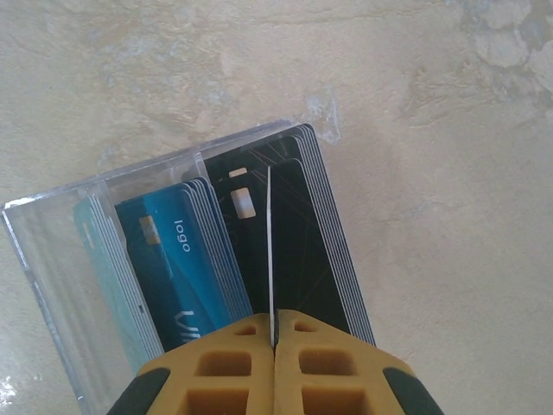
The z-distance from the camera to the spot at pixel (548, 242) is 0.240 m.
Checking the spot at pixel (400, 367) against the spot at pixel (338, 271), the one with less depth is the spot at pixel (400, 367).
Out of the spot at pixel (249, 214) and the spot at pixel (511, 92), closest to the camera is the spot at pixel (249, 214).
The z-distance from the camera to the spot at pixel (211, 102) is 0.172 m.
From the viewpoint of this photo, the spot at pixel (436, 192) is 0.212 m away.
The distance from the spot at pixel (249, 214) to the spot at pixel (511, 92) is 0.212 m.
